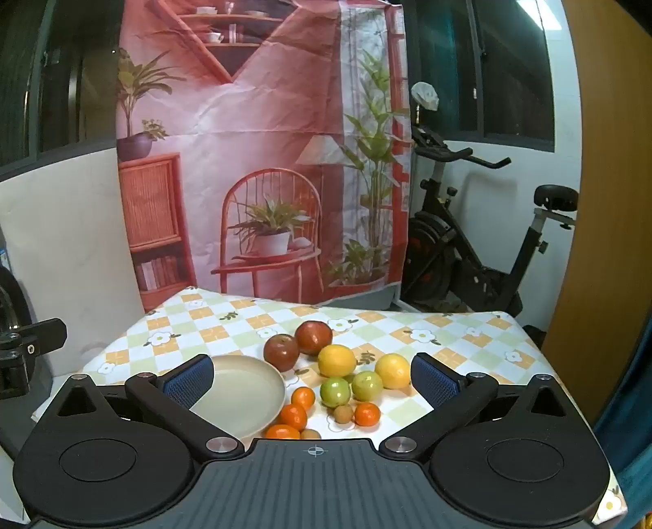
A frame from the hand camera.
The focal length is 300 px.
Q: Let me know the depth of the spot at pixel (435, 493). Tell me briefly.
A: The depth is 0.041 meters.
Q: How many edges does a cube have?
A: A cube has twelve edges.
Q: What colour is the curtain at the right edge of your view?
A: The curtain is blue.
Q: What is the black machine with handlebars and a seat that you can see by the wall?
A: It is an exercise bike.
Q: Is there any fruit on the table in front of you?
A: Yes, there is.
